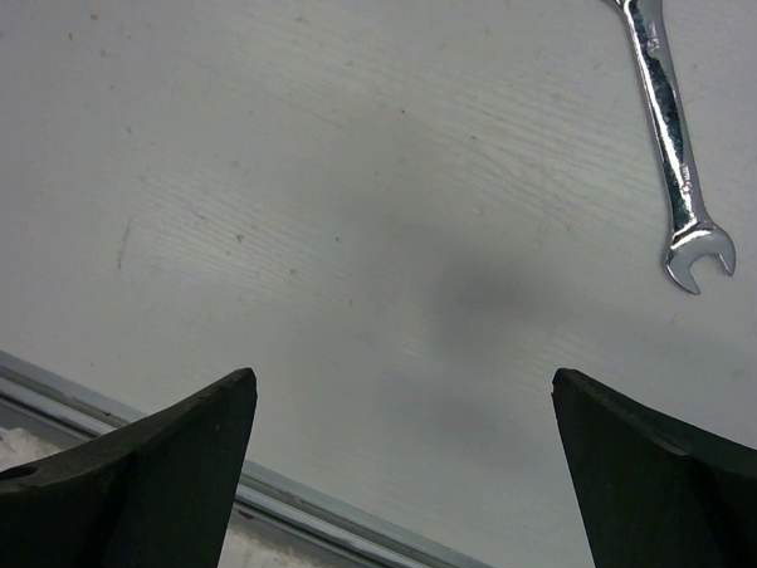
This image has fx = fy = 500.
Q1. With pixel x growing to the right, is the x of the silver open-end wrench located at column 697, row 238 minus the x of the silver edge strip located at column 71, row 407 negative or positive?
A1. Positive

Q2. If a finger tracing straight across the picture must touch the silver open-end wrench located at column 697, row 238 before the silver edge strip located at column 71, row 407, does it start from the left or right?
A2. Right

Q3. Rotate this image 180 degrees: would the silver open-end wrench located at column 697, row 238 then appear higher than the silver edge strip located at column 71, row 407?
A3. No

